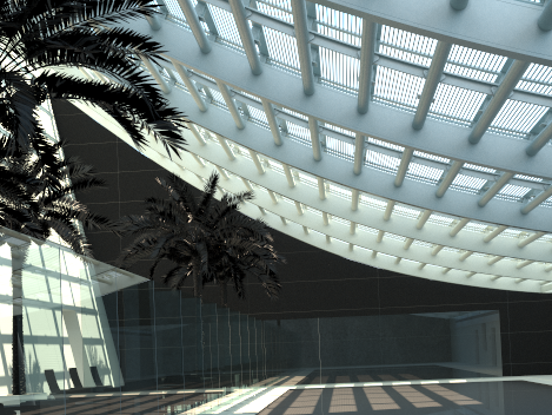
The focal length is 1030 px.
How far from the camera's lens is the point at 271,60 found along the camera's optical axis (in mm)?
17924

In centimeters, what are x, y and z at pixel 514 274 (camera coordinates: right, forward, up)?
(810, 3500, -229)

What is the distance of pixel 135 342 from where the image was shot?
15215 millimetres

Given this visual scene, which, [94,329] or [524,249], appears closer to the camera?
[94,329]

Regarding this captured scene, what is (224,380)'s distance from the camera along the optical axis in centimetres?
2615

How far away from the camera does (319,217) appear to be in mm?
35717

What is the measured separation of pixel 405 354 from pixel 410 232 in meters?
11.9

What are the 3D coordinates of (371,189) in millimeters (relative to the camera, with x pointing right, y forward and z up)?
(2151, 23460, 384)

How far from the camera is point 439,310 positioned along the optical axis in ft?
136

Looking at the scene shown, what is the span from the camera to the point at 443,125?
17.4 meters

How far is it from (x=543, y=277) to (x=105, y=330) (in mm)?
24416

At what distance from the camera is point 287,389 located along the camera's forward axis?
37.8m

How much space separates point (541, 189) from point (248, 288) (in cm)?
2305

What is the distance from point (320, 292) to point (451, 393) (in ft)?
41.5

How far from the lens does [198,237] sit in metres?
32.7

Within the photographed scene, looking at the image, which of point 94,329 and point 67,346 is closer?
point 67,346

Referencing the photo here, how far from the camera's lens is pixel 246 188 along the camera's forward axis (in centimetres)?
3601

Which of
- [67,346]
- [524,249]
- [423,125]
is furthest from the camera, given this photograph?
[524,249]

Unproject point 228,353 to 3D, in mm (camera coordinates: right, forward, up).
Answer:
(-1280, 27611, -3956)

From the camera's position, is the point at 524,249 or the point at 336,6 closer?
the point at 336,6

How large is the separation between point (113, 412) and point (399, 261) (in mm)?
27411

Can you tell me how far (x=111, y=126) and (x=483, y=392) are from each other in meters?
20.3

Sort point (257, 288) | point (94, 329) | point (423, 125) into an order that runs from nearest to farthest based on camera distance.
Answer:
point (94, 329), point (423, 125), point (257, 288)
